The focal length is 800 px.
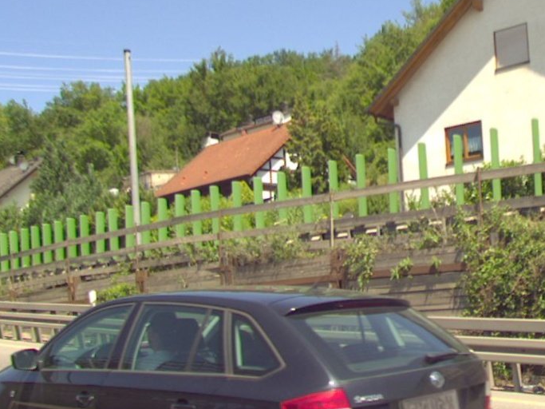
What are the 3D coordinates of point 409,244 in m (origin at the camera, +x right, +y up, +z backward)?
(2.27, -0.64, -12.85)

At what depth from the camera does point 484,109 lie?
85.9 feet

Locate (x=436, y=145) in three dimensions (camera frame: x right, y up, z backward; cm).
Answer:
(577, 197, -2738)

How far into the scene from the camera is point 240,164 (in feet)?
162

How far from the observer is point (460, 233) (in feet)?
38.8

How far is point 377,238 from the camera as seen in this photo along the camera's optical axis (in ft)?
42.9

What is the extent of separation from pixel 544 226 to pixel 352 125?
56.8m

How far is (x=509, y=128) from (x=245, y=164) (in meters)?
25.2

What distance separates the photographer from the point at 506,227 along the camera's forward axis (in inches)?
439

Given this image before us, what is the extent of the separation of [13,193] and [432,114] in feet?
191

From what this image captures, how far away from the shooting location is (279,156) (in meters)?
48.3

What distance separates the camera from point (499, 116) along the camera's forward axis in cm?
2581

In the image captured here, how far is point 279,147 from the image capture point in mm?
48154

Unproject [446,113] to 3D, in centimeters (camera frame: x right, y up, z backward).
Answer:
(607, 302, -2720)

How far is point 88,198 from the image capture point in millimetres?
35794
